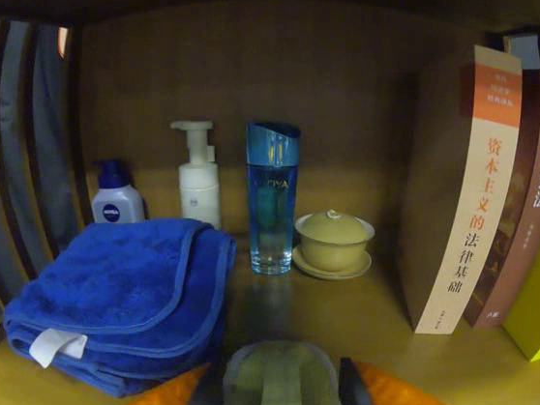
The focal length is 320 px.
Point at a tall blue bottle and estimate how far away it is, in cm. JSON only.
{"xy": [271, 197], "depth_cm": 32.8}
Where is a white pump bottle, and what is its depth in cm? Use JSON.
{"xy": [198, 173], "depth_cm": 34.1}
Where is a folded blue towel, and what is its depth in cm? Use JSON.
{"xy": [128, 299], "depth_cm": 20.7}
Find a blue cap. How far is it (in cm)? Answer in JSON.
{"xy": [111, 176], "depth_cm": 34.0}
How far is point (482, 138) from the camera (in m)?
0.177
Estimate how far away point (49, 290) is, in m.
0.209
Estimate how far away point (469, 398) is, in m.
0.184
